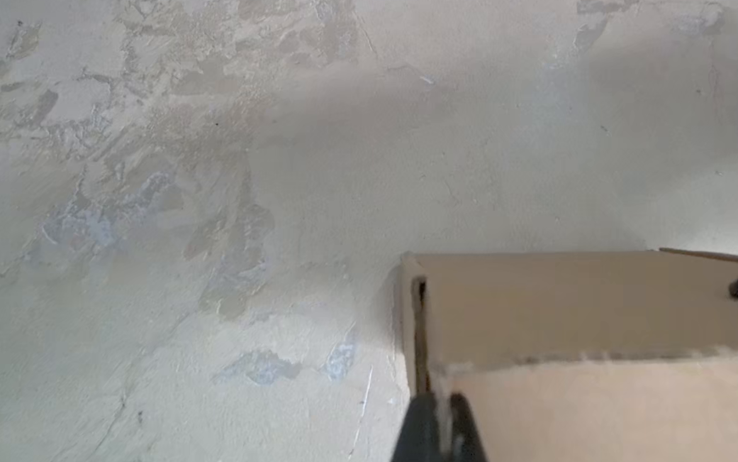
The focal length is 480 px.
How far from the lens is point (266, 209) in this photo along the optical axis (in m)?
0.28

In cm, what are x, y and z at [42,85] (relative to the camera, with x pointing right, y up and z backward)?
(-18.7, 8.2, -29.9)

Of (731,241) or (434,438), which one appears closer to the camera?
(434,438)

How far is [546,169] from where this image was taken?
0.925 ft

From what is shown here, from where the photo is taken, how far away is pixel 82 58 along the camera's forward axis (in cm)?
30.1

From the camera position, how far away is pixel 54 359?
27.6cm

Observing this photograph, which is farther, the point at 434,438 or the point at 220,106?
the point at 220,106

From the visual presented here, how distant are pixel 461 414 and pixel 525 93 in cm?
24.5

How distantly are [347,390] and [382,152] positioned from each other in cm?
12.3

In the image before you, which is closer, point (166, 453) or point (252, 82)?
point (166, 453)

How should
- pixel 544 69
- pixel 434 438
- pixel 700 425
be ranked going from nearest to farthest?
1. pixel 434 438
2. pixel 700 425
3. pixel 544 69

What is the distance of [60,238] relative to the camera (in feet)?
0.94

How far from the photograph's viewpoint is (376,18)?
0.30 meters

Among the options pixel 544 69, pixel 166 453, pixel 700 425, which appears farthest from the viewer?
pixel 544 69

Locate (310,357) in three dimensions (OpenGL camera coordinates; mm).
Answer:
(-29, -59, -271)

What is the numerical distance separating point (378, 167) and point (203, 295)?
0.11 m

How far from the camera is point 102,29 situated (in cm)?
30.3

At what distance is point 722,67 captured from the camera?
28.9 centimetres

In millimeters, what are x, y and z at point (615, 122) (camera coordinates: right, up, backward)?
(160, 66, -285)

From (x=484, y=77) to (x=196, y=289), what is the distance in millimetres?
204

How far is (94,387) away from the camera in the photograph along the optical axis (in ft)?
0.90

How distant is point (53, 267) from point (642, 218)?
1.089ft

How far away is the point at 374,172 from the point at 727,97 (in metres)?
0.25
